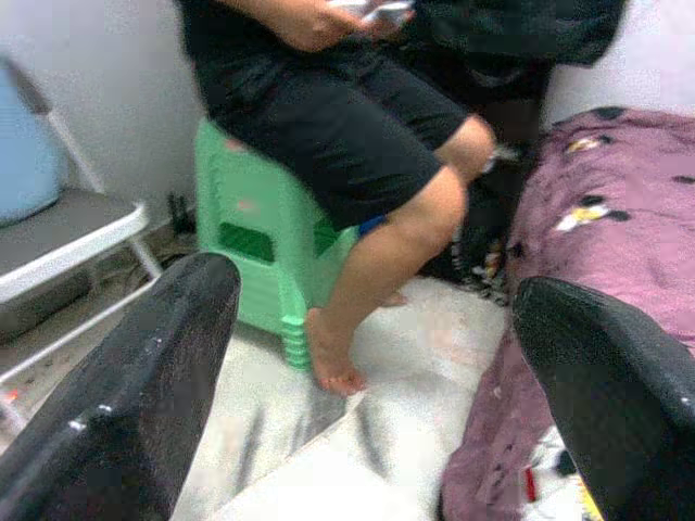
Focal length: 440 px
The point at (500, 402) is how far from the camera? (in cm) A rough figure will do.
80 cm from the camera.
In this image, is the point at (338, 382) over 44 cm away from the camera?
yes
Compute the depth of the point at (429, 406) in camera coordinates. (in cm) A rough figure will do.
Close to 101 cm.
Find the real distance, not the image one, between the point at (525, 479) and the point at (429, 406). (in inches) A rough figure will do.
Looks like 19 in.
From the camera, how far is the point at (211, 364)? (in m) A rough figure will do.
Somewhere near 0.08 m.
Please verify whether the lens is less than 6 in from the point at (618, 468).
yes
